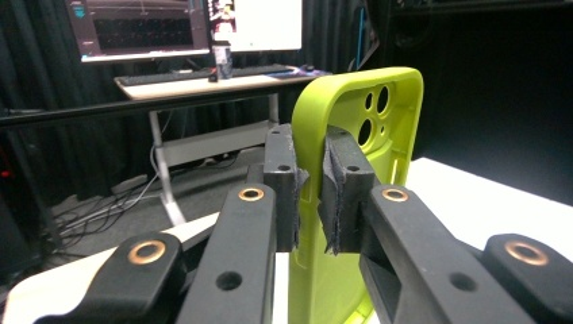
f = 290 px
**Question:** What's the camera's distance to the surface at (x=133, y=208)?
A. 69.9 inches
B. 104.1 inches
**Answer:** A. 69.9 inches

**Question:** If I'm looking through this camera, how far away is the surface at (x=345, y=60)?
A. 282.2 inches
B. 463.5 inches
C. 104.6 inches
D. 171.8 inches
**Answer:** C. 104.6 inches

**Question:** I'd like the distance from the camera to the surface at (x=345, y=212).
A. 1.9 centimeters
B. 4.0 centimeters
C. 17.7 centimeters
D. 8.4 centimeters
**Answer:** D. 8.4 centimeters

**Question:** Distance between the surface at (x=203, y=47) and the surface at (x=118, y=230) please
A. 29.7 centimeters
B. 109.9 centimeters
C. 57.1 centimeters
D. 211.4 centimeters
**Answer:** B. 109.9 centimeters

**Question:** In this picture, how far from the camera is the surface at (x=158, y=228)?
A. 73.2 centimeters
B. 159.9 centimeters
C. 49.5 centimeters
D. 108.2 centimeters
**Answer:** B. 159.9 centimeters

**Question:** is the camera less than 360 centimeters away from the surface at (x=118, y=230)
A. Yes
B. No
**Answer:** A. Yes

